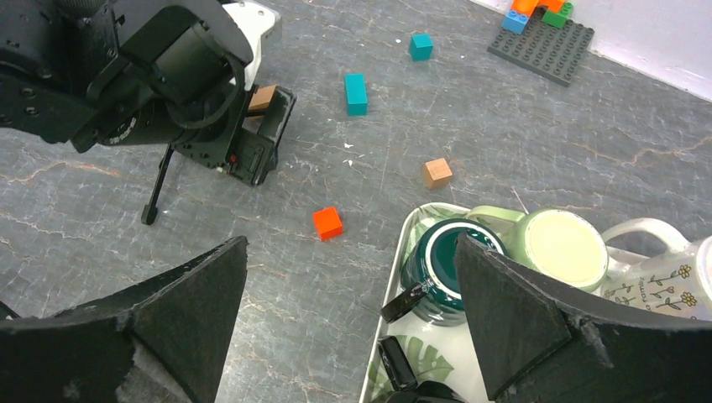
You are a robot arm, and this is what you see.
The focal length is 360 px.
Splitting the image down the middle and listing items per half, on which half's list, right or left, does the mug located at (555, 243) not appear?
left
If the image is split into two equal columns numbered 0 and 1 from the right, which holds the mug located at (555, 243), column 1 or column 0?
column 0
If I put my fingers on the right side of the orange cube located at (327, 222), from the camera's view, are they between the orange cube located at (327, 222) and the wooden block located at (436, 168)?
yes
